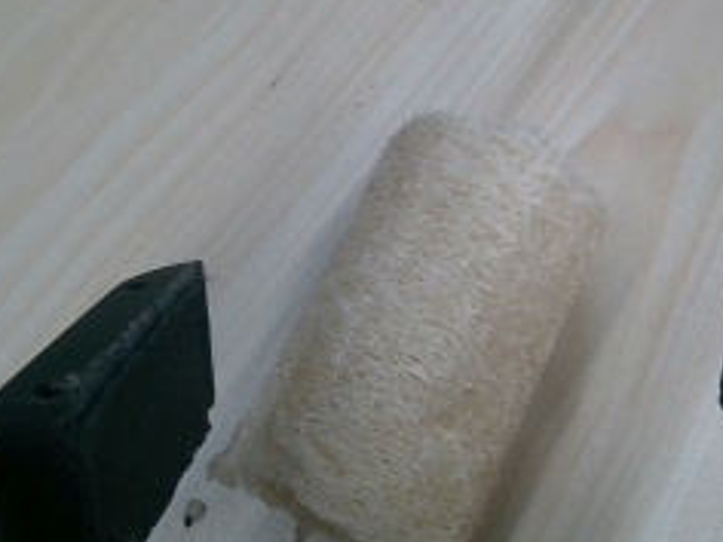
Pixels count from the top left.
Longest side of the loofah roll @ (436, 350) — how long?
7.7 centimeters

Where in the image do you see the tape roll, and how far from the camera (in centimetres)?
I can't see the tape roll here.

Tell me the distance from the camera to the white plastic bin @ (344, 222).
I can't find the white plastic bin in this picture.

